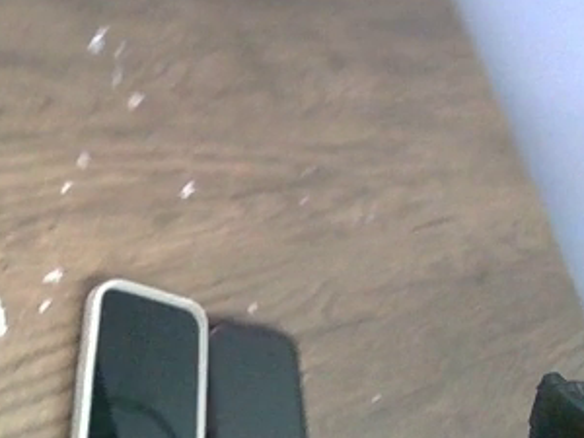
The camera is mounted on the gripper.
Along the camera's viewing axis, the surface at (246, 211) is 519 millimeters out.
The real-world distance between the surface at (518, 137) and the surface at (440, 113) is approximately 176 millimeters.
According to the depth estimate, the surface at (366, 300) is 578 millimeters from the camera.
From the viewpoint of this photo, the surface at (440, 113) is 749 millimeters away.
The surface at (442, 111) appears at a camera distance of 752 millimeters.
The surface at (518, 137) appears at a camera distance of 888 millimeters.
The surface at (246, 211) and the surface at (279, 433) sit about 144 millimeters from each other.
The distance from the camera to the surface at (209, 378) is 440 millimeters.
